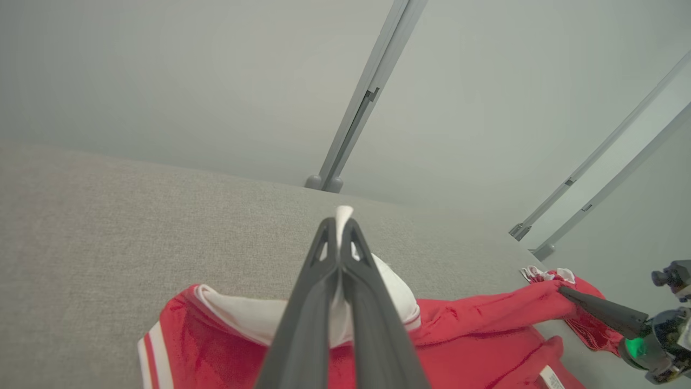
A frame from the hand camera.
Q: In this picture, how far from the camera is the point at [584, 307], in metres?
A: 0.299 metres
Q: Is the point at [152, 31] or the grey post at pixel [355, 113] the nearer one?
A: the point at [152, 31]
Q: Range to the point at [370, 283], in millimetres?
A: 74 millimetres
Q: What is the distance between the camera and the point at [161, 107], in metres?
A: 0.523 metres
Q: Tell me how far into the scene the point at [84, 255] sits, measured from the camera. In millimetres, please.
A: 196 millimetres
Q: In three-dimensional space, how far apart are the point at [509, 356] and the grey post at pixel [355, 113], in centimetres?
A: 57.7 centimetres
